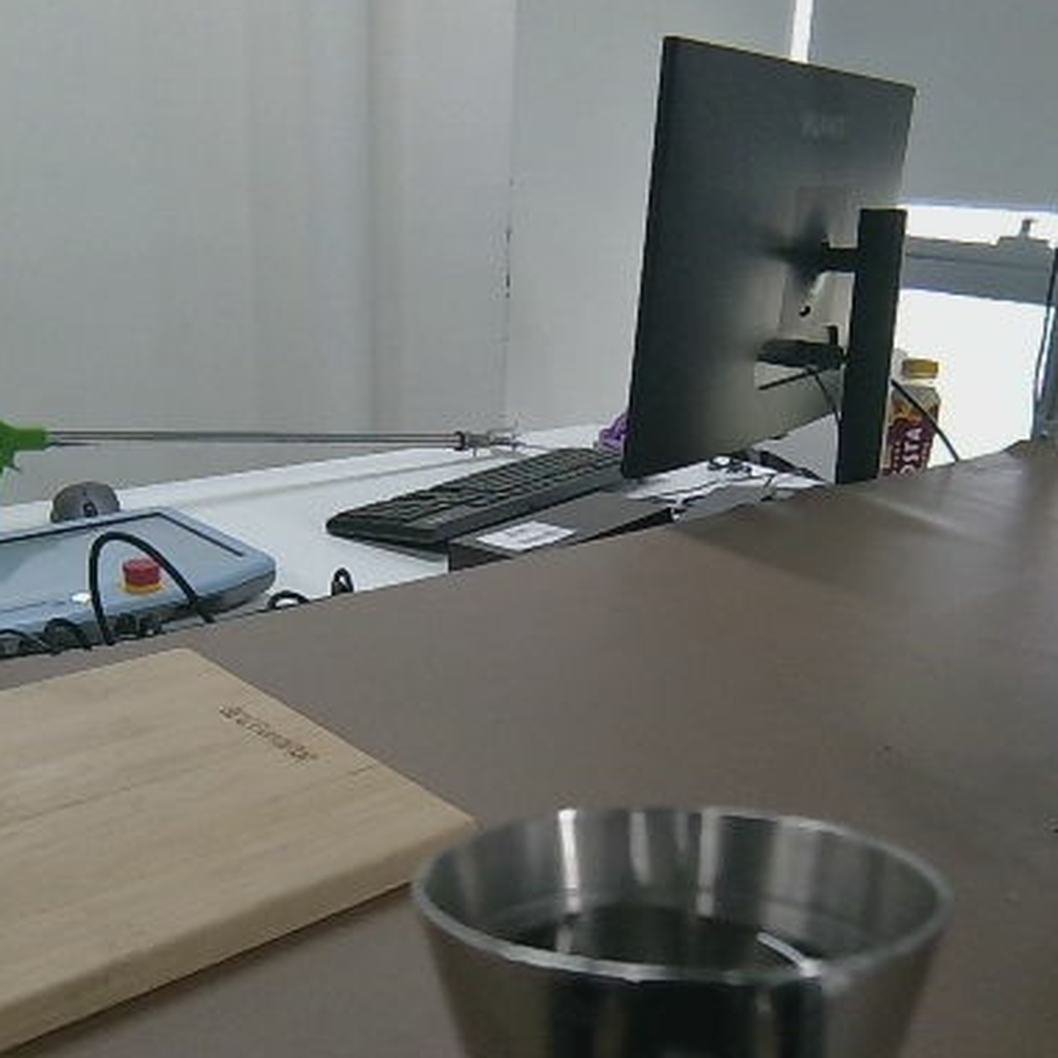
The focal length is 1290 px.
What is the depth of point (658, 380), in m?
0.999
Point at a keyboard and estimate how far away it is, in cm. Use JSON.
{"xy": [502, 494], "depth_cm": 137.5}
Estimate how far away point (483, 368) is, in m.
2.517
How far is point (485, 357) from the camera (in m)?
2.502
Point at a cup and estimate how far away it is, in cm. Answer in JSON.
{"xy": [680, 989], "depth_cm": 10.0}
